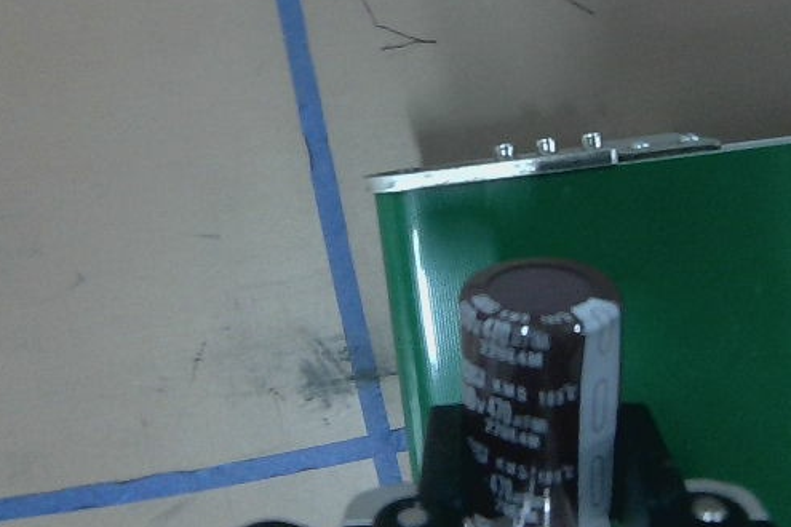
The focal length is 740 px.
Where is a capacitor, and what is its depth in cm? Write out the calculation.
Pixel: (540, 318)
Edges: (464, 411), (616, 411)
Span in pixels = 616 − 464 = 152 px
Physical span ≈ 3.0 cm
Distance = focal length × physical span / span in pixels = 740 × 3.0 / 152 = 14.6 cm
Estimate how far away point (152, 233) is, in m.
0.32
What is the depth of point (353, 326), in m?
0.32
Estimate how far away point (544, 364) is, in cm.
13.5
